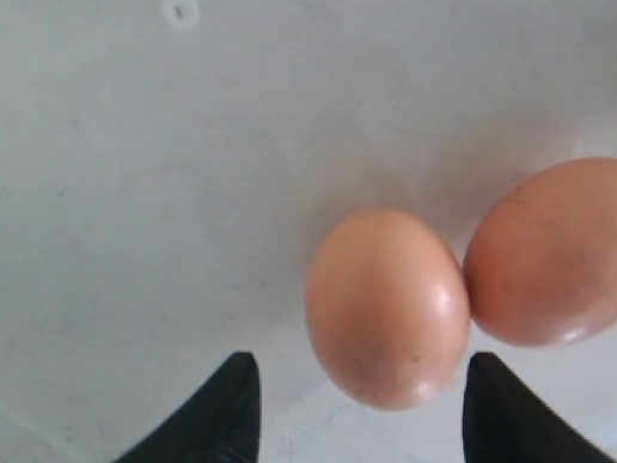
What three-part shift, in the hand's frame, reaches the brown egg @ 570,250?
Options: 0.049m left, 0.020m up, 0.029m forward | 0.049m right, 0.020m up, 0.029m forward
0.049m right, 0.020m up, 0.029m forward
